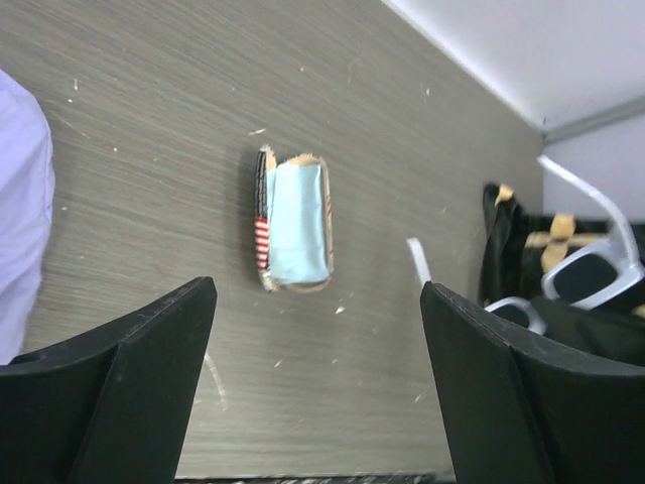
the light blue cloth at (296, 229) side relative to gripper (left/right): Left.
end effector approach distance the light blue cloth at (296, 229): 22.1cm.
